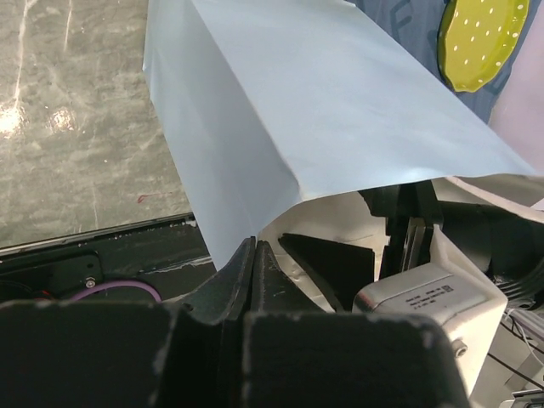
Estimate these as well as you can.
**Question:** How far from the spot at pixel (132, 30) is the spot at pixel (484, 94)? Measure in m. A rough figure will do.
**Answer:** Approximately 0.61 m.

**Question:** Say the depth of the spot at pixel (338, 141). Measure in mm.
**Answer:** Approximately 157 mm.

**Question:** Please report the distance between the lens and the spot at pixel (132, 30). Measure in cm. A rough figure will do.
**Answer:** Approximately 31 cm.

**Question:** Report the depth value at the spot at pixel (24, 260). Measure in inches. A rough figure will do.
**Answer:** Approximately 14 in.

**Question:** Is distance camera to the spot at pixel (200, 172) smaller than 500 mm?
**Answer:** Yes.

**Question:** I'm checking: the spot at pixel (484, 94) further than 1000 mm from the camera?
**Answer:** No.

